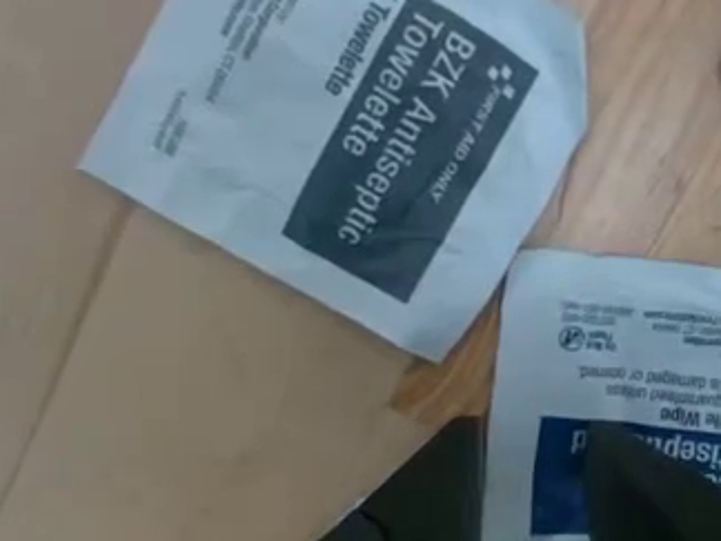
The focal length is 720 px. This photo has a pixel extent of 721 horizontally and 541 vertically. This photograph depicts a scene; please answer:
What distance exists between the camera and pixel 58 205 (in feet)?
0.334

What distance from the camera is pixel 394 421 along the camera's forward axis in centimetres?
10.3

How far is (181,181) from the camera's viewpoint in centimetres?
10.0

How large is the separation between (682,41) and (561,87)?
0.058 feet

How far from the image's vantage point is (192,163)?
0.100 m

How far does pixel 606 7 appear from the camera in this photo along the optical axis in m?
0.094

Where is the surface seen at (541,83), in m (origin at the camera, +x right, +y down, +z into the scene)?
(0.024, -0.025, 0.096)

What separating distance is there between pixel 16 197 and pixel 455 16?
62mm

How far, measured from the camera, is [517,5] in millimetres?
95

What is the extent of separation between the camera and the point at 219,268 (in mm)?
102

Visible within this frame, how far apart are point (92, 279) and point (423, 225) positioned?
4.5 centimetres

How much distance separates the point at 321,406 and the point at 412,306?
19mm

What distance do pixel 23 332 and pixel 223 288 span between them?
0.028 meters

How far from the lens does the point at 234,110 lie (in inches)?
3.88

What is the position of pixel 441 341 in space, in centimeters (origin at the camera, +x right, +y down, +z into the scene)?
(1.2, 1.0, 10.1)

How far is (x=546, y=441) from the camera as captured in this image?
0.102 meters

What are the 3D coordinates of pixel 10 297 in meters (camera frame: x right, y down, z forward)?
(-0.046, 0.004, 0.104)

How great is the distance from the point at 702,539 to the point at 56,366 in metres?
0.085
